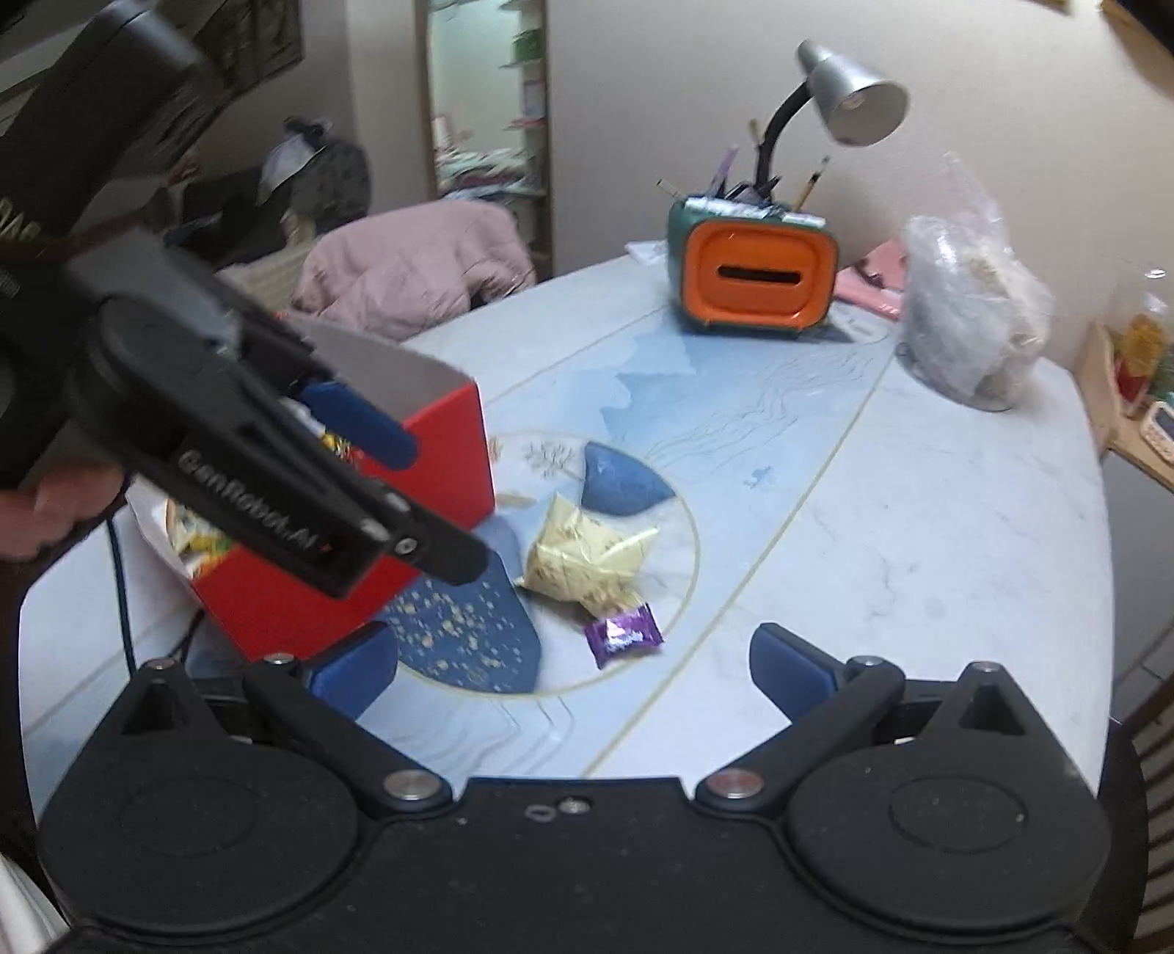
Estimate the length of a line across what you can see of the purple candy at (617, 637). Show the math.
Real span ≈ 4.0 cm
Edge pixels: (591, 648), (655, 622)
Span in the image = √((655 − 591)² + (648 − 622)²) = 69 px
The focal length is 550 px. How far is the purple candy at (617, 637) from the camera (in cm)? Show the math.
Depth = focal length × real span / span in the image = 550 × 4.0 / 69 = 31.9 cm
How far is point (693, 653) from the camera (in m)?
0.307
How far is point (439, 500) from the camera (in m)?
0.343
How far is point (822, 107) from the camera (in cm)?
53.6
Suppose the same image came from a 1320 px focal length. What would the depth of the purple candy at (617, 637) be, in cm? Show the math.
Depth = focal length × real span / span in the image = 1320 × 4.0 / 69 = 76.5 cm
